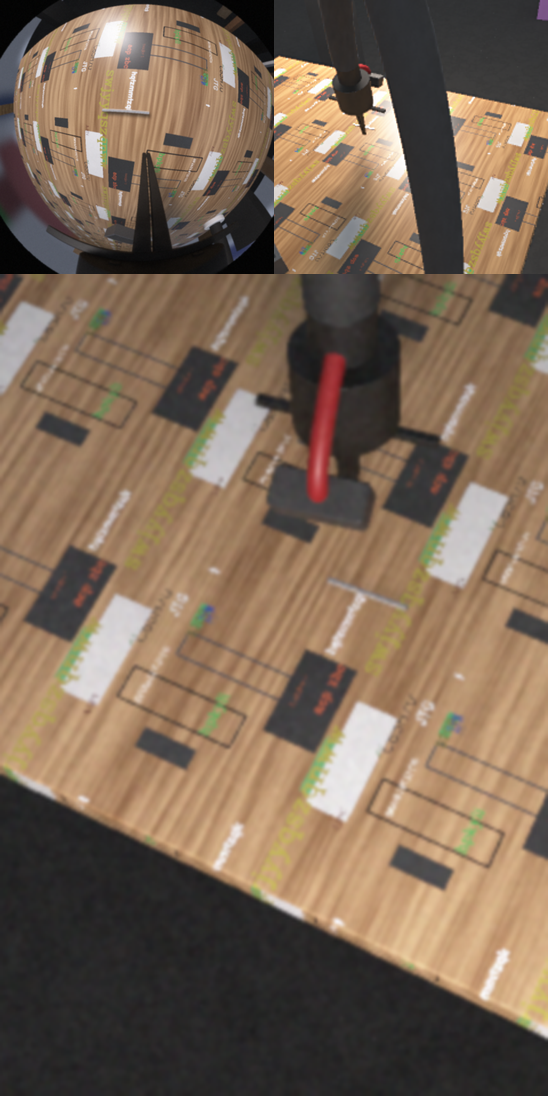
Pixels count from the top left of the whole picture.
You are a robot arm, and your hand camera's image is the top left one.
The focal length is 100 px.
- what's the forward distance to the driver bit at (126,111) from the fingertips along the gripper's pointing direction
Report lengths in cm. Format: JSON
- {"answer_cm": 2.8}
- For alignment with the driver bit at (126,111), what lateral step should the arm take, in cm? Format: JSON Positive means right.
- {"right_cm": -2.5}
